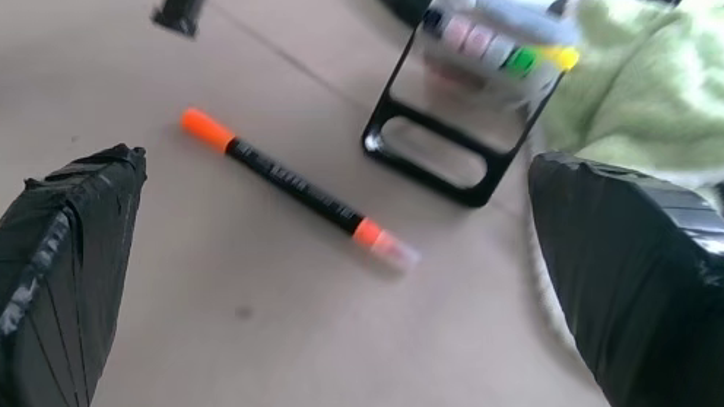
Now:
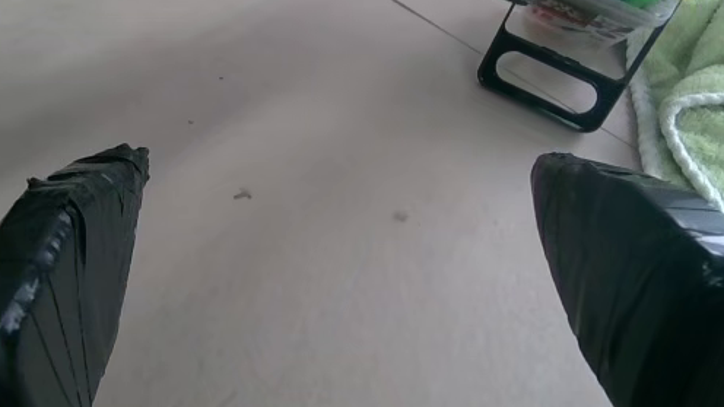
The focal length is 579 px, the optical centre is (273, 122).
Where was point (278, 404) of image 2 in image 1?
out of view
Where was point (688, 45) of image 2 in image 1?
[589, 113]
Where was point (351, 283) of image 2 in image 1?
[160, 400]
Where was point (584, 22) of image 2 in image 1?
[471, 89]
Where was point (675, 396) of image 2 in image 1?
on the gripper
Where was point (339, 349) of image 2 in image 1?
out of view
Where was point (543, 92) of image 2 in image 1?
[432, 163]
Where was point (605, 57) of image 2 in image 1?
[495, 127]
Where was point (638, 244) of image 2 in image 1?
on the gripper
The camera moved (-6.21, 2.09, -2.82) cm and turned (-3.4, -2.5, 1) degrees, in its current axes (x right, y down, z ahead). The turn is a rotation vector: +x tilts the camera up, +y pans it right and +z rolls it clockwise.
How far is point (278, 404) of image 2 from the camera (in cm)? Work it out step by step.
Match in image 1: out of view, so can't triangulate
Depth ≈ 20.0 cm
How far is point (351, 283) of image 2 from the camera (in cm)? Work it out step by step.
Match in image 1: (160, 400)
Lens distortion: small
Without the rotation = (160, 400) rotated by (3.4, 2.5, -1) degrees = (193, 359)
Parallax in x = 193 - 351 = -158 px
Pixels from centre = 193 - 273 = -80 px
Depth = (focal length * move right - pixels from centre * move ahead) / parallax = (579 * (-6.21) - (-80) * (-2.82)) / (-158) = (-3595.59 - 225.6) / (-158) = -3821.19 / (-158) = 24.2 cm
